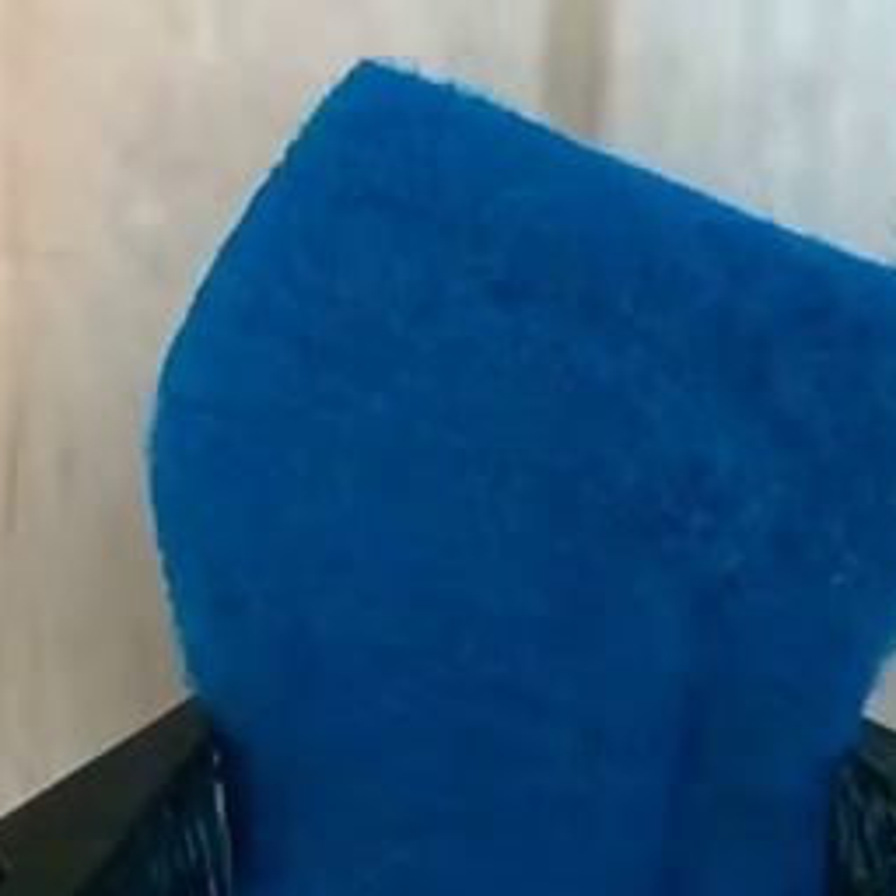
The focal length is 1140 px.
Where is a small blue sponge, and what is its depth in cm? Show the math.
Position in the image: (565, 589)
Edge pixels: (159, 552), (825, 819)
Size in pixels = sqrt((825 - 159)^2 + (819 - 552)^2) = 718 px
True size: about 5.9 cm
Depth = focal length * true size / size in pixels = 1140 * 5.9 / 718 = 9.4 cm
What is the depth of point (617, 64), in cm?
9.0
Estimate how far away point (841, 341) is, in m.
0.085
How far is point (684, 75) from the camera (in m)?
0.090
